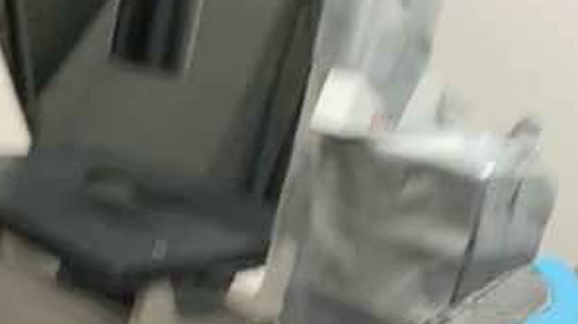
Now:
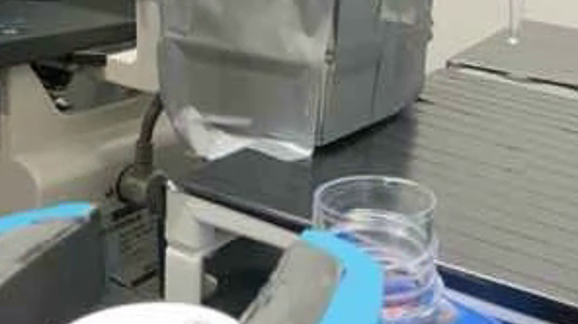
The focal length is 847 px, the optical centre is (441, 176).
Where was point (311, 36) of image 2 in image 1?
[429, 304]
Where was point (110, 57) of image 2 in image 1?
[235, 282]
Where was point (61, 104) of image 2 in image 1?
[180, 313]
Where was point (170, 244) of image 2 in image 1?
out of view
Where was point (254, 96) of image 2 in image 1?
out of view
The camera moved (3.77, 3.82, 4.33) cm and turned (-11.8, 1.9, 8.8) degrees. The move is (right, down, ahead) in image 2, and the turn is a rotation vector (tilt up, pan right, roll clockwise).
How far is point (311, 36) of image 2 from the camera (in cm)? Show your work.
Same point in image 1: (429, 304)
Lens distortion: small
Corrected for the turn = (429, 304) rotated by (11.8, -1.9, -8.8) degrees = (407, 132)
Shift in x = 407 − 311 = 96 px
Pixels from centre = 407 − 441 = -34 px
Depth = (focal length × move right − pixels from centre × move ahead) ÷ shift = (847 × 3.77 − (-34) × 4.33) ÷ 96 = (3193.19 − (-147.22)) ÷ 96 = 3340.41 ÷ 96 = 34.8 cm
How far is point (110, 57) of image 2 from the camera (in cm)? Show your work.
Same point in image 1: (235, 282)
Lens distortion: small
Corrected for the turn = (235, 282) rotated by (11.8, -1.9, -8.8) degrees = (212, 140)
Shift in x = 212 − 110 = 102 px
Pixels from centre = 212 − 441 = -229 px
Depth = (focal length × move right − pixels from centre × move ahead) ÷ shift = (847 × 3.77 − (-229) × 4.33) ÷ 102 = (3193.19 − (-991.57)) ÷ 102 = 4184.76 ÷ 102 = 41.0 cm
